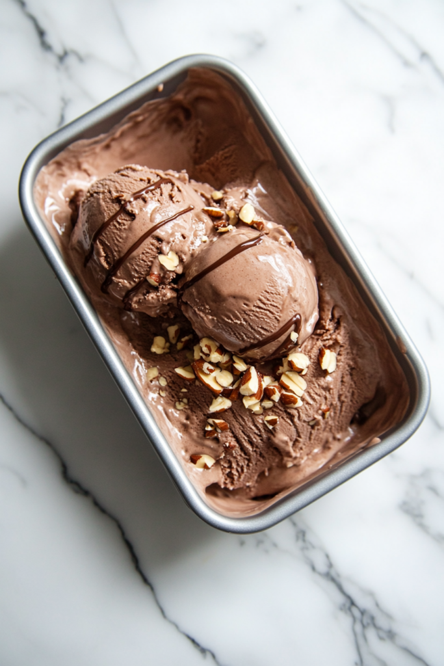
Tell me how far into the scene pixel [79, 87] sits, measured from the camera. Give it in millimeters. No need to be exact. Approximately 300 millimetres.
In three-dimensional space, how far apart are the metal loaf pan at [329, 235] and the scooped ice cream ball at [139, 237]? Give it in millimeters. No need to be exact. About 92 millimetres apart.
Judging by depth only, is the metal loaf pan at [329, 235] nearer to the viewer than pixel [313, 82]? yes
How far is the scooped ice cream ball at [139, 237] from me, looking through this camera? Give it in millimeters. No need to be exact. Around 247 millimetres.
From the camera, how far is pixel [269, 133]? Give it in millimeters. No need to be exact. It's about 264 millimetres away.
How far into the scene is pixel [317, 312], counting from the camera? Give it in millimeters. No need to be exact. Its depth is about 264 millimetres.
